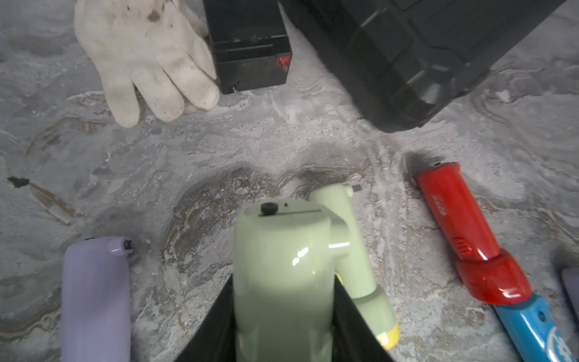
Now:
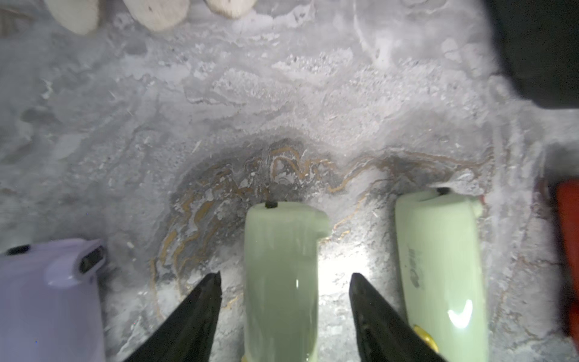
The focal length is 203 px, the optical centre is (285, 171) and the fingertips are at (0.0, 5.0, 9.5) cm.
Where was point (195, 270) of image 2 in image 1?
[188, 255]
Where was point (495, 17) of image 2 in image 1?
[351, 91]
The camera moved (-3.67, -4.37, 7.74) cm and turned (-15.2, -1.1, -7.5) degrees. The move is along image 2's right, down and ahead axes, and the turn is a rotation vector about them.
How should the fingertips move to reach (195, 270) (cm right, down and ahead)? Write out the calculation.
In image 1: (188, 255)
Lens distortion: small
Without the rotation = (188, 255) rotated by (15.2, 1.1, 7.5) degrees = (192, 185)
Shift in y = 185 − 270 = -85 px
Pixels from centre = 185 − 171 = 14 px
Depth = (focal length × move down − pixels from centre × move ahead) ÷ shift = (203 × (-4.37) − 14 × 7.74) ÷ (-85) = (-887.11 − 108.36) ÷ (-85) = -995.47 ÷ (-85) = 11.7 cm
Right of the camera ≈ -5.2 cm
Down from the camera ≈ 5.4 cm
Offset = (right, down, depth) − fingertips = (-5.2, 5.4, 11.7) − (0.0, 5.0, 9.5) = (-5.2, 0.4, 2.2) cm
Is that point where the fingertips would close? no
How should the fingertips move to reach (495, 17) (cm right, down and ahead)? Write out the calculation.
In image 1: (351, 91)
Lens distortion: small
Without the rotation = (351, 91) rotated by (15.2, 1.1, 7.5) degrees = (381, 31)
Shift in x = 381 − 495 = -114 px
Pixels from centre = 381 − 285 = 96 px
Depth = (focal length × move right − pixels from centre × move ahead) ÷ shift = (203 × (-3.67) − 96 × 7.74) ÷ (-114) = (-745.01 − 743.04) ÷ (-114) = -1488.05 ÷ (-114) = 13.1 cm
Right of the camera ≈ 13.7 cm
Down from the camera ≈ -9.3 cm
Offset = (right, down, depth) − fingertips = (13.7, -9.3, 13.1) − (0.0, 5.0, 9.5) = (13.7, -14.3, 3.6) cm
Is that point where the fingertips would close? no
